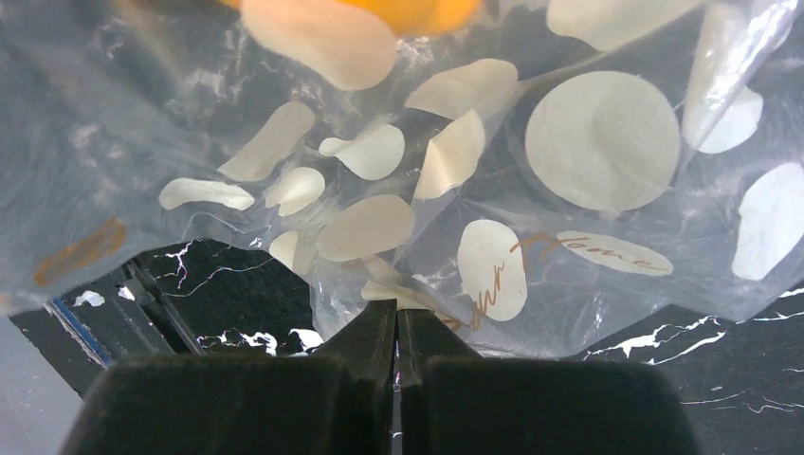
Ignoring sideways offset, the bag @ (526, 174) is ahead of the fingertips along the gripper's pointing direction by 3.8 cm.
For alignment with the bag @ (526, 174), the direction of travel is right.
